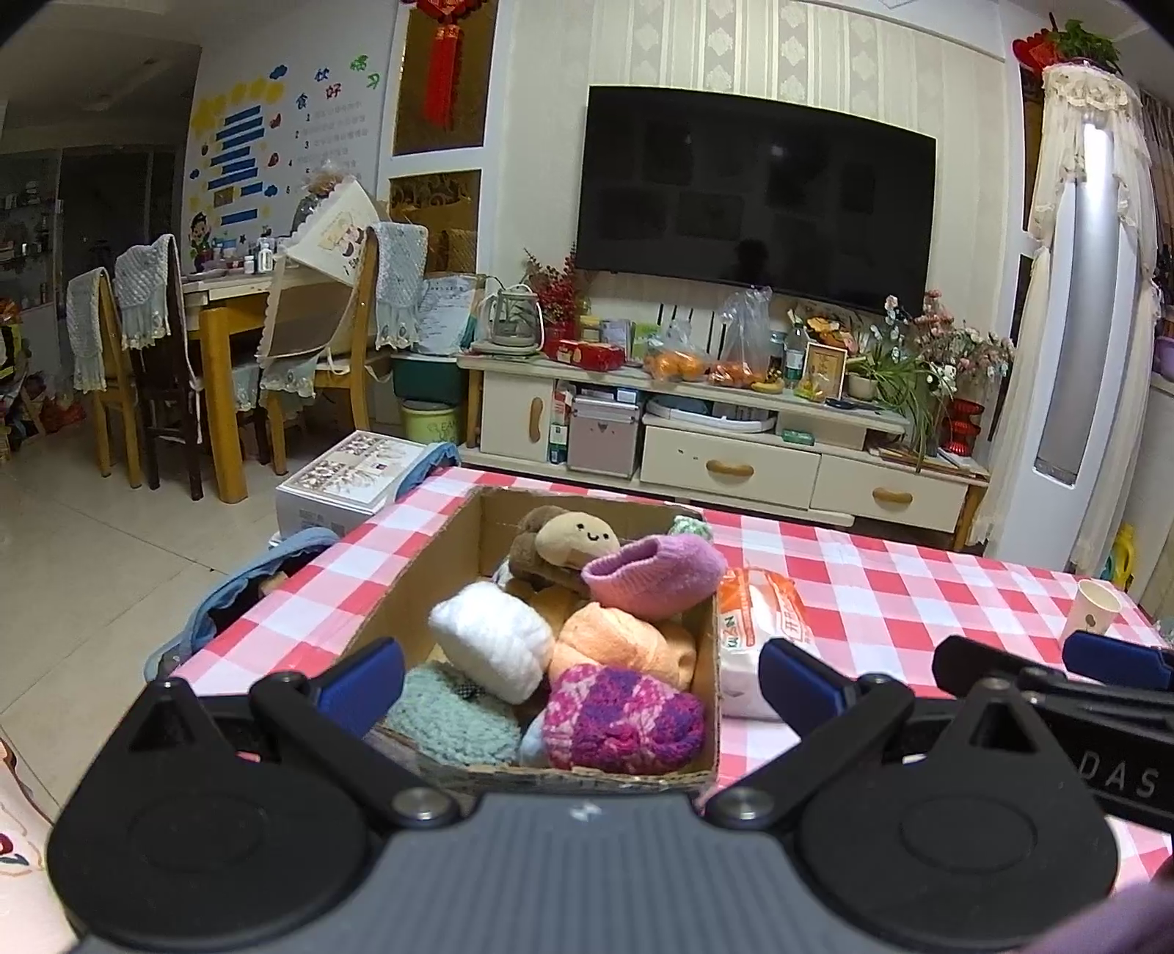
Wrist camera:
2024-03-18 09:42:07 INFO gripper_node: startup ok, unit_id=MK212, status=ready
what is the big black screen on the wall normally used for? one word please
watching
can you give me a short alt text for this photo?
a gripper faces an open box of yarn, knitted items and a plush toy on a checkered tablecloth in a living room.
Estimate how far from the lens the white carton located at x=353, y=478 is. No need to be exact.
72cm
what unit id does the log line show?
MK212
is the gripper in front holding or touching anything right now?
no, its jaws are open and it isn't holding anything.
Distance from camera: which is greater, the magenta knit located at x=624, y=720 or the pink knitted hat located at x=654, y=577?
The pink knitted hat
